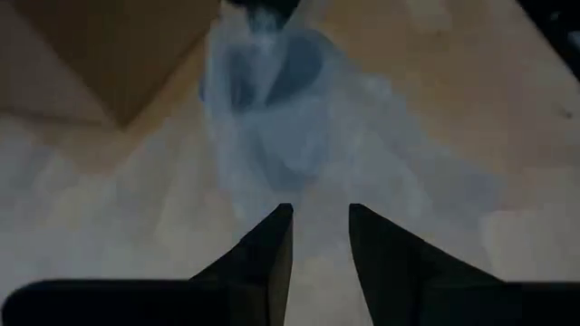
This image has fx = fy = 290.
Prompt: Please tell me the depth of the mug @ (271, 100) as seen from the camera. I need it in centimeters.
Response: 32.9 cm

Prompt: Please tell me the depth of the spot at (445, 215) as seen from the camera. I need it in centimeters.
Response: 21.8 cm

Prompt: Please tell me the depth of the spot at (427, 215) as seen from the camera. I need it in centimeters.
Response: 22.0 cm

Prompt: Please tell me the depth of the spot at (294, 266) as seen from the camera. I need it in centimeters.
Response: 21.6 cm

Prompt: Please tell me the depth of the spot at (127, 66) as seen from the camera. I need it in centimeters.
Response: 34.1 cm

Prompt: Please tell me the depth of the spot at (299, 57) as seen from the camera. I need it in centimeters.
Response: 36.6 cm

